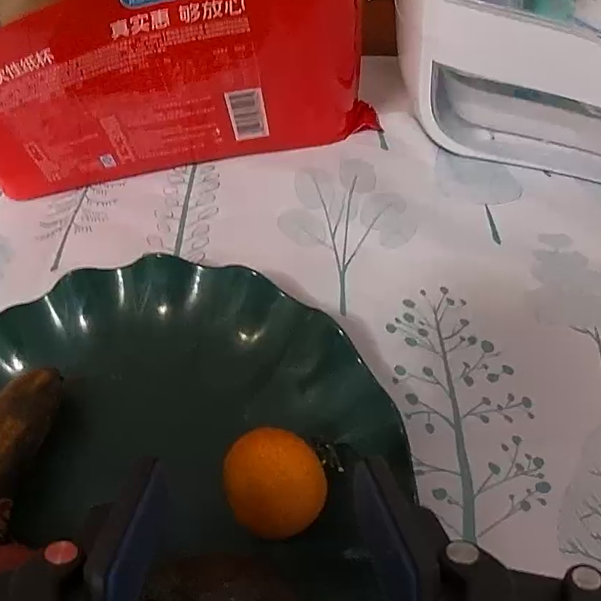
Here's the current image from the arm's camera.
Side to side, the width of the orange seen at (276, 481) is about 3.3 centimetres.
The depth of the orange seen at (276, 481) is 13.8 centimetres.
Along the camera's viewing axis, the dark green plate is 19.9 centimetres out.
